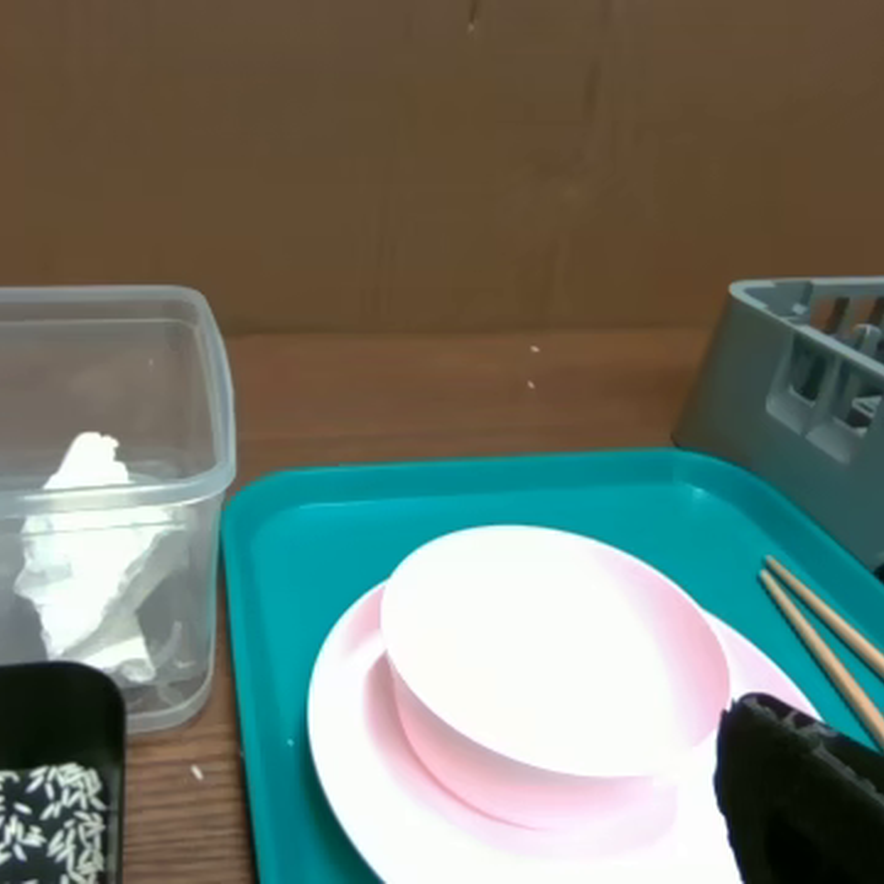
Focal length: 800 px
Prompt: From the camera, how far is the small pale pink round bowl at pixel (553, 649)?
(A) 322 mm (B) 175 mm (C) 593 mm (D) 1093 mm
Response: A

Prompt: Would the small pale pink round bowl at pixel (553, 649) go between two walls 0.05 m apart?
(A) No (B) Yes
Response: A

